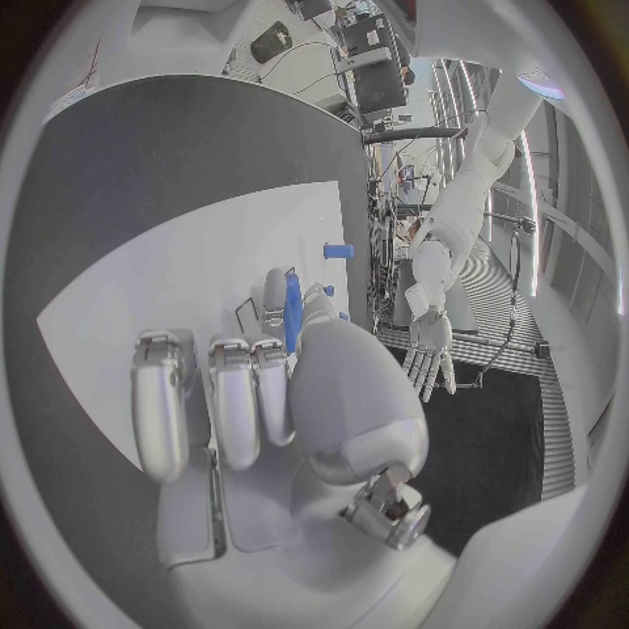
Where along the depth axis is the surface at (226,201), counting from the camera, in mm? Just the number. 121
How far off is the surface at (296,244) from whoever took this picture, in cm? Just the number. 20.1
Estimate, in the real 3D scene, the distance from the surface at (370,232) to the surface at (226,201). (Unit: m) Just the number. 0.556
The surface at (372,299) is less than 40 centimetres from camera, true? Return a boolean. False
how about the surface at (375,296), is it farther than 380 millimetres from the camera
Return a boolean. True
